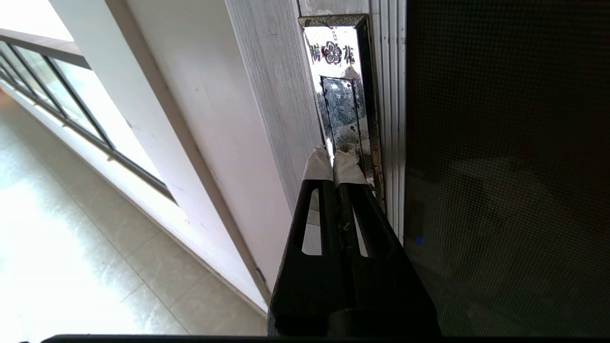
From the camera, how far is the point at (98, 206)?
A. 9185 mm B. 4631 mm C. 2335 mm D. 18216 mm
C. 2335 mm
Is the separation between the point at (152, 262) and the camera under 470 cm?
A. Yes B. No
A. Yes
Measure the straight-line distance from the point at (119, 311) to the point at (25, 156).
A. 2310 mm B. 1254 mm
A. 2310 mm
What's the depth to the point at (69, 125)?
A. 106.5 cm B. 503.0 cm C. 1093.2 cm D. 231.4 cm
D. 231.4 cm
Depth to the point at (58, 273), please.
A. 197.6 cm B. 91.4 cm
A. 197.6 cm
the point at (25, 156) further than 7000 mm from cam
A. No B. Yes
A. No
